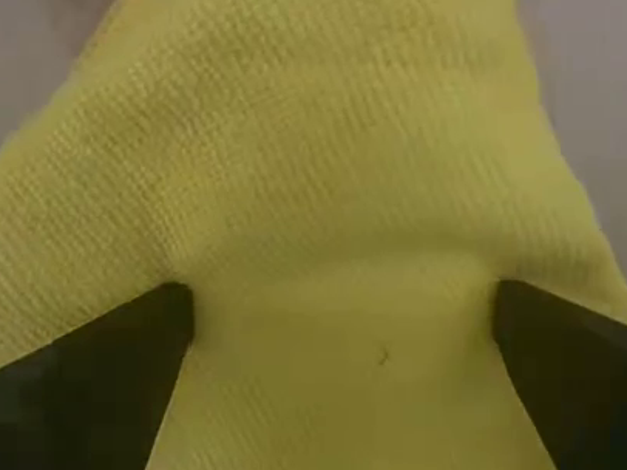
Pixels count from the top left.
Measured from the fingertips in the gripper frame, the cloth near (286, 153) lies 11 mm to the left, 33 mm up and 4 mm back.
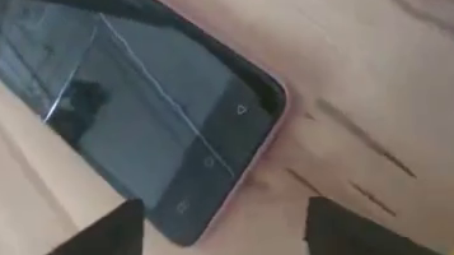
Measured from the fingertips in the gripper frame, the phone near (155, 101) lies 22 mm to the left, 16 mm up and 53 mm forward.
